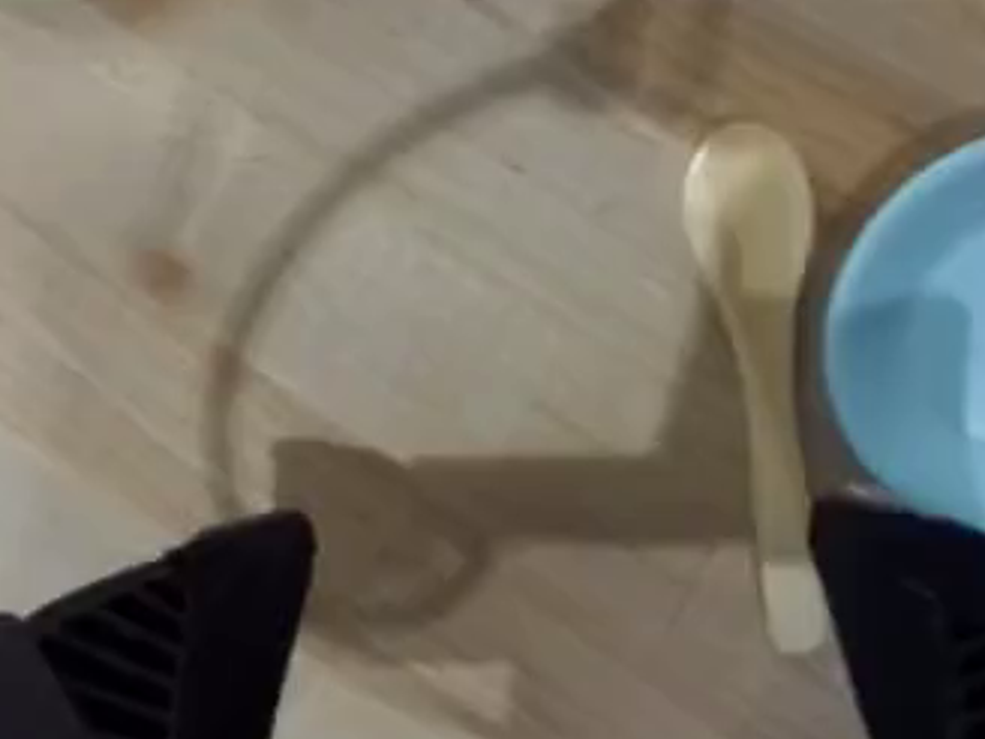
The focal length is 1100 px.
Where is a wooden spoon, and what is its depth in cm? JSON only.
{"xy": [752, 193], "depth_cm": 21.3}
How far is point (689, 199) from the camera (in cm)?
21.6
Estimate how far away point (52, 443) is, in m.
0.249
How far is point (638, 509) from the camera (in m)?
0.237
